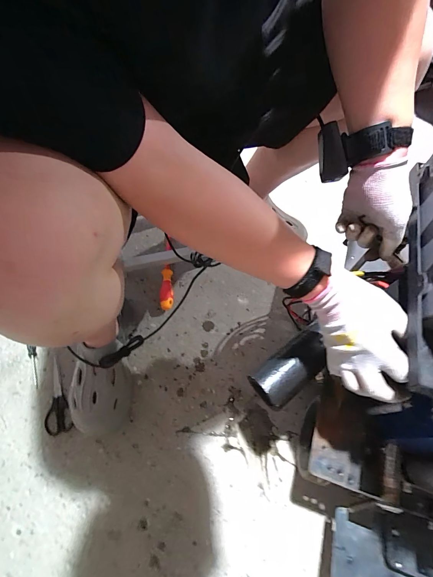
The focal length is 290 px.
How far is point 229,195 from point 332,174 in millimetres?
159

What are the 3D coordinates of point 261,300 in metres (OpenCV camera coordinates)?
(0.116, 0.031, 0.743)

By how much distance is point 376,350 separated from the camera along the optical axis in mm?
322

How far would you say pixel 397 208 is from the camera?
0.36 m

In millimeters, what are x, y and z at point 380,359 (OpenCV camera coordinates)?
(180, 78, 318)

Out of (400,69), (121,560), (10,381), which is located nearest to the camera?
(400,69)

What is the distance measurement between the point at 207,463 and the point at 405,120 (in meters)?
0.64

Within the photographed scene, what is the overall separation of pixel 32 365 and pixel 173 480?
1.280 feet

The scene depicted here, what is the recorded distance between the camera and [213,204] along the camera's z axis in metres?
0.31

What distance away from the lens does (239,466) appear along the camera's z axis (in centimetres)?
57.9

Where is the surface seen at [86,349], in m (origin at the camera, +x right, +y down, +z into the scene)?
(-0.257, 0.121, 0.573)

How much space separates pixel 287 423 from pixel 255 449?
0.279 feet

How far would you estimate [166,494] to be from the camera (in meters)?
0.55

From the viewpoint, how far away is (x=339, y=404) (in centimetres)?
48.2

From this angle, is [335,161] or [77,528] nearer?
[335,161]

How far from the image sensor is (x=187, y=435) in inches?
23.61

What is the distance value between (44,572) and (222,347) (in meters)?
0.50

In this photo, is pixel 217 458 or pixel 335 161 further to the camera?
pixel 217 458

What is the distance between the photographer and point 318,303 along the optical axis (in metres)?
0.36

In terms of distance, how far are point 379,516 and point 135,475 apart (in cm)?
43.4

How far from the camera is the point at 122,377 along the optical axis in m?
0.60

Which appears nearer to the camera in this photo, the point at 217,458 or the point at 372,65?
the point at 372,65

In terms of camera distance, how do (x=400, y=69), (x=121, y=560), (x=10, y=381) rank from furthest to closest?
(x=10, y=381) → (x=121, y=560) → (x=400, y=69)
